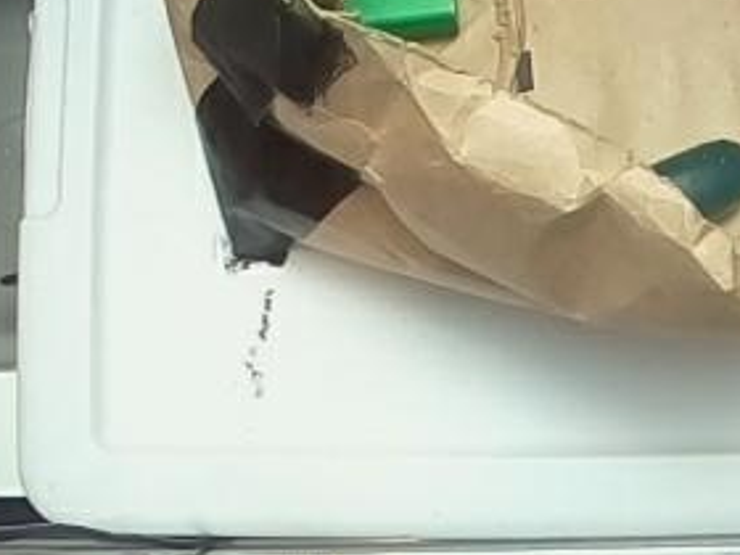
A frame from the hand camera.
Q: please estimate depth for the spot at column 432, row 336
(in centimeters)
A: Approx. 30 centimeters.
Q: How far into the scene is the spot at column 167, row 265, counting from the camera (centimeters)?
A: Approx. 31 centimeters.
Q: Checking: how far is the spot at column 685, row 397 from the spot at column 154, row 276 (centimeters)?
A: Approx. 19 centimeters.
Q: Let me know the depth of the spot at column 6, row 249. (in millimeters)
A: Approx. 336 millimeters.
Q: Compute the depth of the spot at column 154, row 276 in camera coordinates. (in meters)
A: Approx. 0.31 meters.
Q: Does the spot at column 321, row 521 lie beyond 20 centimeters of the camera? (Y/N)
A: Y.
